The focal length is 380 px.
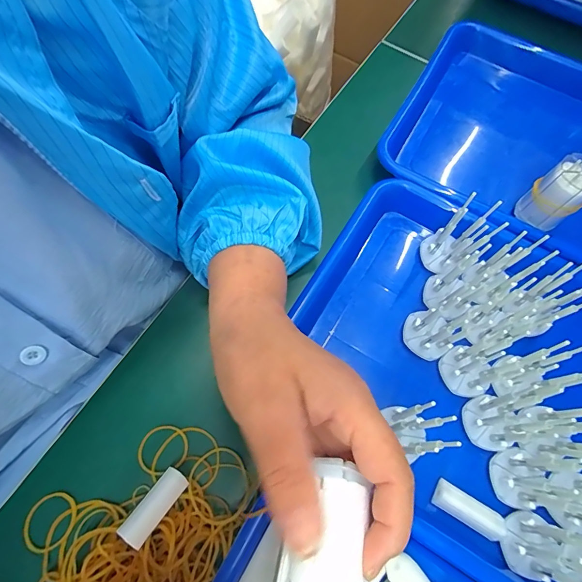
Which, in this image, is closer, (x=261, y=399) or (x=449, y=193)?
(x=261, y=399)

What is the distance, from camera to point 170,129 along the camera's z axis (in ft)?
0.722

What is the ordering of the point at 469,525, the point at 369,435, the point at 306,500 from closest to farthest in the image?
the point at 306,500
the point at 369,435
the point at 469,525

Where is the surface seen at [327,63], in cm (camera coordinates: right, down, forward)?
(5.1, -31.6, 52.4)

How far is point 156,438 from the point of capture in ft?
0.875

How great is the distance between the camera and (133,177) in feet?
0.602

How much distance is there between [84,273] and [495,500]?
0.306m

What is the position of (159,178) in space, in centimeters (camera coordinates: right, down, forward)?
(-6.7, -5.7, 19.3)

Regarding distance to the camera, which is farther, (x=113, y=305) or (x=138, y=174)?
(x=113, y=305)

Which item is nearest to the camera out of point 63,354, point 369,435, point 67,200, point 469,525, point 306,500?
point 306,500

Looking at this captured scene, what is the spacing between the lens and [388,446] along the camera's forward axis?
165 millimetres

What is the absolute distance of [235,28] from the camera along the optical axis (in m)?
0.258

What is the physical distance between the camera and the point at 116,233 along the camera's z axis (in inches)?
8.70

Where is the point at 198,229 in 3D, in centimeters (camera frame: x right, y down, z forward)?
(-6.5, -4.3, 26.4)

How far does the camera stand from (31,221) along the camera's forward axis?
17.5cm

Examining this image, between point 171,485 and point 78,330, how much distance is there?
0.372 ft

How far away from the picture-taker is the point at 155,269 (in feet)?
0.876

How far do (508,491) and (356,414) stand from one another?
0.172 meters

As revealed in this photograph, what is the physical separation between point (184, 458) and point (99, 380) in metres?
0.088

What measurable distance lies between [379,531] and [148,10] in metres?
0.253

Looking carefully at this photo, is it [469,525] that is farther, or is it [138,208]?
[469,525]

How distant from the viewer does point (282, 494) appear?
14.9 centimetres

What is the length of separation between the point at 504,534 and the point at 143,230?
11.75 inches
